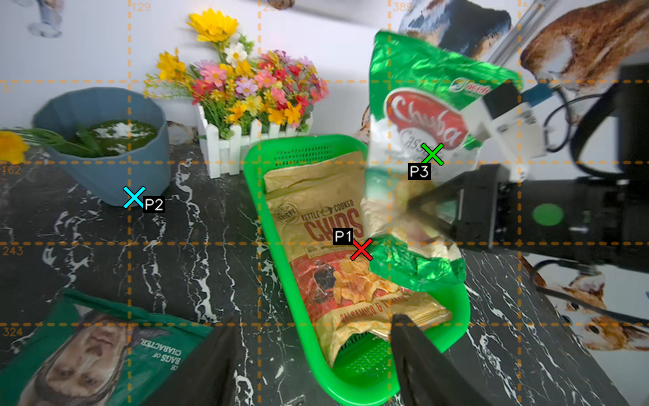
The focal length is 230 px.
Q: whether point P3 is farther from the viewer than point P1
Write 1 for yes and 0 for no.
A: 0
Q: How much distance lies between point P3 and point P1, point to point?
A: 19.7 centimeters
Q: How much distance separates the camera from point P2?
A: 34.8 centimeters
